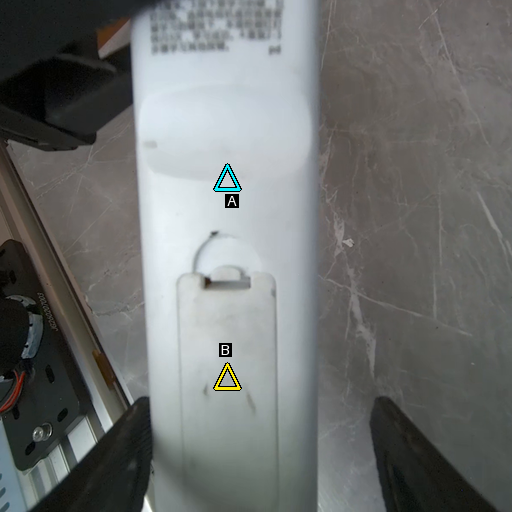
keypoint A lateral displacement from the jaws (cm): left: 0.9
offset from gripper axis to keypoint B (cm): left: 0.9 and up: 2.7
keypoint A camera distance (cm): 7.1
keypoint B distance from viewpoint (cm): 7.3
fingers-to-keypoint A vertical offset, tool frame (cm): up: 7.0
